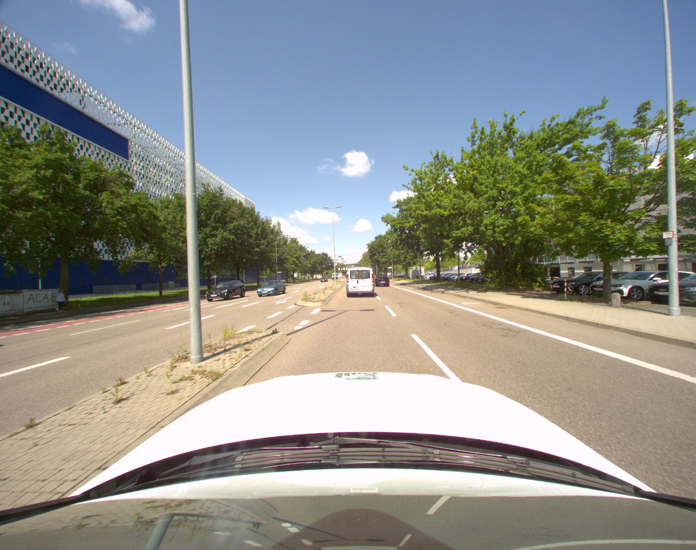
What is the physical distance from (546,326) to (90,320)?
19541 millimetres

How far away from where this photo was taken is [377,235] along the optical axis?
7603 centimetres

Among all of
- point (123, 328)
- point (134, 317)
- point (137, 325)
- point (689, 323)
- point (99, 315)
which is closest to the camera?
point (689, 323)

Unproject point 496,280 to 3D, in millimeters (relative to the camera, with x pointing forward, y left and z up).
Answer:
(19235, -10584, -532)

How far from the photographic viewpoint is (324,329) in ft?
24.2

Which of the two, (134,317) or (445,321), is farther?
(134,317)

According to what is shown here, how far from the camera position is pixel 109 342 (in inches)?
280

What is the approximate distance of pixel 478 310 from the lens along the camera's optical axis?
35.1 feet

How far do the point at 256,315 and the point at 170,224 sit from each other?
25.5m

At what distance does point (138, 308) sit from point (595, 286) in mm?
28837

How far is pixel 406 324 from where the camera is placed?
7.74 metres

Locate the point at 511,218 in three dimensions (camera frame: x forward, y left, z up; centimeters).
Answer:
(1566, -951, 326)

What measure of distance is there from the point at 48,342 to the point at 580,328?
15.2 metres

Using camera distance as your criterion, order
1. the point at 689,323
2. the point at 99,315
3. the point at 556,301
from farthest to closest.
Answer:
the point at 99,315, the point at 556,301, the point at 689,323

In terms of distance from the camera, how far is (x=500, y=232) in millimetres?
16002

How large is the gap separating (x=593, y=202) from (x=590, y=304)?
3.97 meters

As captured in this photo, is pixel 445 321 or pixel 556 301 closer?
pixel 445 321

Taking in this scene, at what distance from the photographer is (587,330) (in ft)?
22.4

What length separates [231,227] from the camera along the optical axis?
37.3m

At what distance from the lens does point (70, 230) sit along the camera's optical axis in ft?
57.3

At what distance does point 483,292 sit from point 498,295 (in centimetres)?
216

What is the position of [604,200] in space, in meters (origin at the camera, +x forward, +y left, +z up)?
(9.51, -9.19, 2.64)

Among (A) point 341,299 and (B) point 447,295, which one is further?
(B) point 447,295
